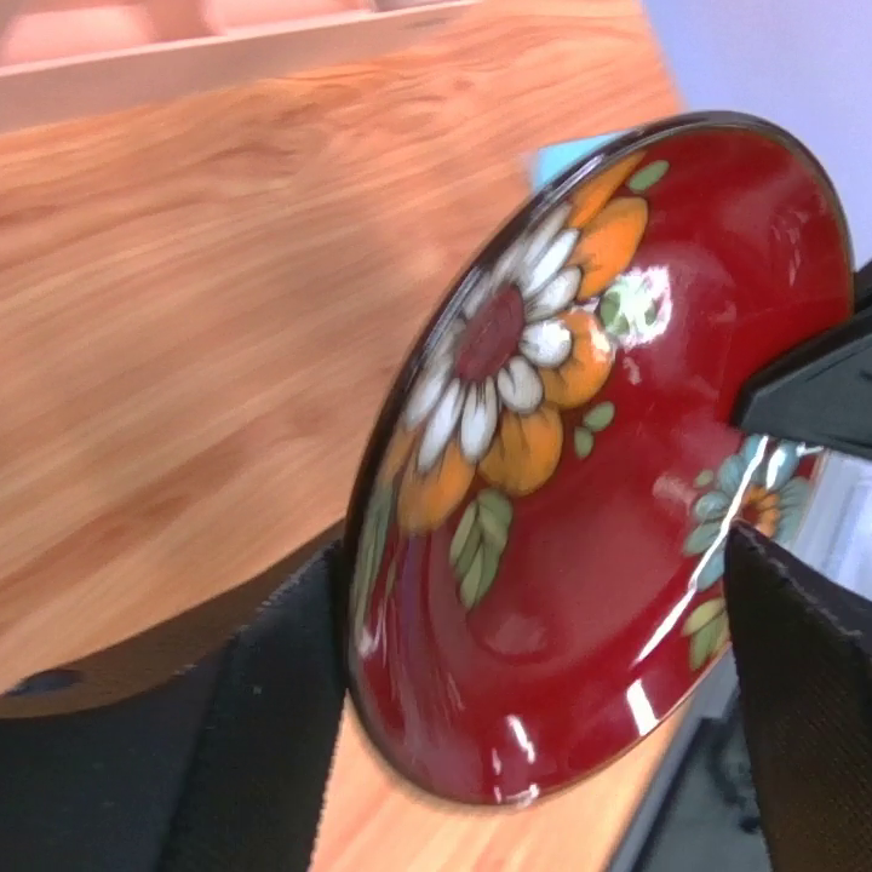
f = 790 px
How far in the gripper's pointing direction does the plate at (x=564, y=472) lie beyond the fingertips in cm?

2.2

